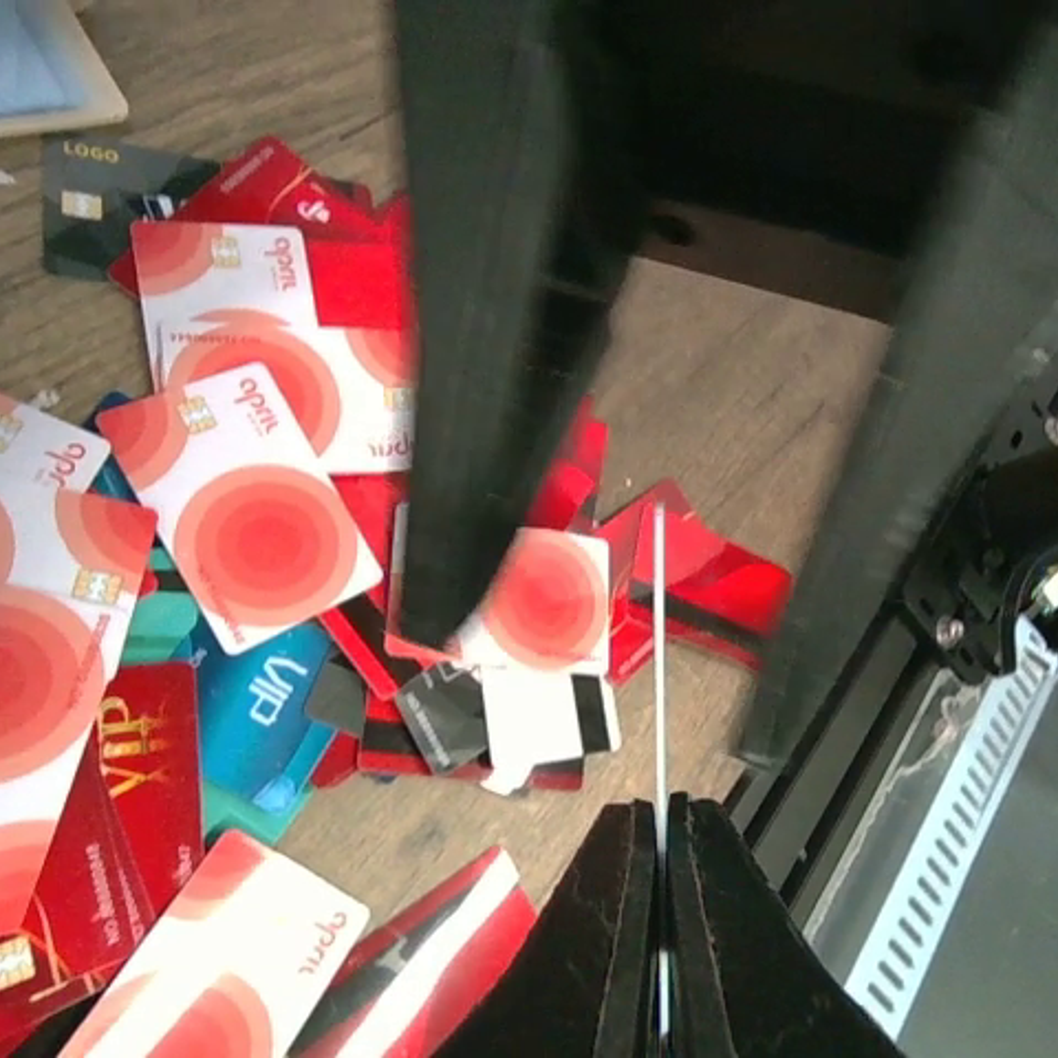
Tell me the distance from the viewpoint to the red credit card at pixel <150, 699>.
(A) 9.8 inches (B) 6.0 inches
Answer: A
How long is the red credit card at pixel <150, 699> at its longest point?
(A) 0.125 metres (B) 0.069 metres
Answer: B
